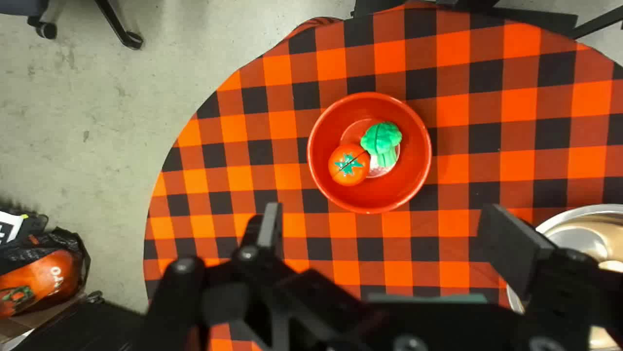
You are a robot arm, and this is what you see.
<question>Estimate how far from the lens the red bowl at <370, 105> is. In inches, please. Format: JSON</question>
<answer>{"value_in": 20.0}</answer>
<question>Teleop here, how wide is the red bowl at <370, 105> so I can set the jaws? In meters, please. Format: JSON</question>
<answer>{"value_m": 0.173}</answer>
